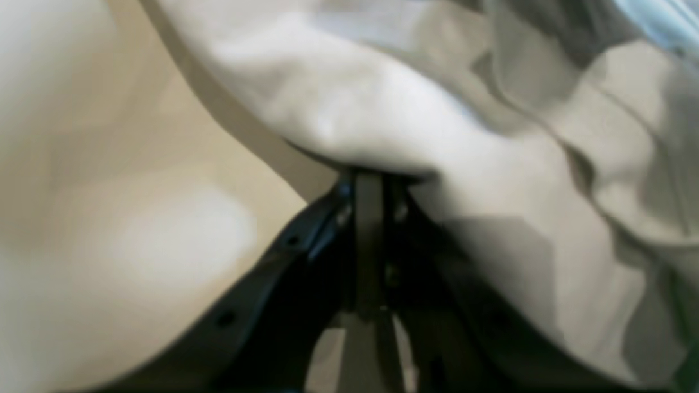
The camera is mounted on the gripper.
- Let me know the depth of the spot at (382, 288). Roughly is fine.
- The range from the camera to the spot at (382, 288) is 10 cm.
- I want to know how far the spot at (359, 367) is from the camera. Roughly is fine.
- Looking through the camera, the spot at (359, 367) is about 11 cm away.
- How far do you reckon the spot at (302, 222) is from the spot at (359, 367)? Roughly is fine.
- A straight line from the spot at (302, 222) to the spot at (359, 367) would be 6 cm long.
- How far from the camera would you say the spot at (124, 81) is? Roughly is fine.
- The distance between the lens and the spot at (124, 81) is 11 cm.
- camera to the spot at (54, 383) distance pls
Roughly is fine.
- From the lens, the spot at (54, 383) is about 11 cm away.
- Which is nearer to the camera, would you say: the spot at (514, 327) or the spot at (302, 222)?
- Between the spot at (514, 327) and the spot at (302, 222), the one closer to the camera is the spot at (514, 327).
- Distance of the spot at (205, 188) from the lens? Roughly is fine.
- The spot at (205, 188) sits 11 cm from the camera.
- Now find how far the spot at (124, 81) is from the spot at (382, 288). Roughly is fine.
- The spot at (382, 288) and the spot at (124, 81) sit about 10 cm from each other.
